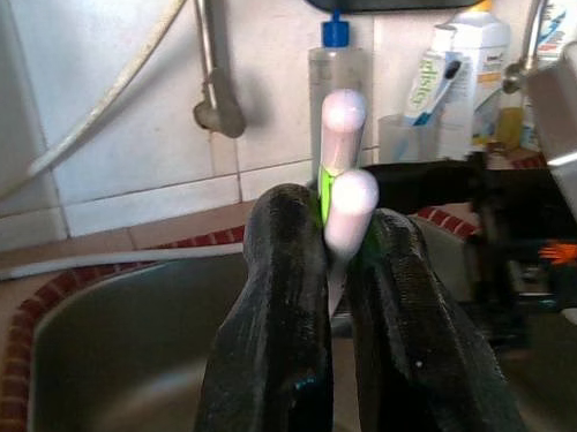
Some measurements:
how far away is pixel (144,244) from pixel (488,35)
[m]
Roughly 0.474 m
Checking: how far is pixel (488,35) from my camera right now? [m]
Roughly 0.558 m
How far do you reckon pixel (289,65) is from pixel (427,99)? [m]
Roughly 0.174 m
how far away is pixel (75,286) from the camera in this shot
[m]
Roughly 0.416 m
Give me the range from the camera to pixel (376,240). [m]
Roughly 0.084 m
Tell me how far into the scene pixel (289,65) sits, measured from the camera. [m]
Roughly 0.539 m
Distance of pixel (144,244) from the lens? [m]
Roughly 0.475 m
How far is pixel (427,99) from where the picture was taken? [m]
Roughly 0.558 m
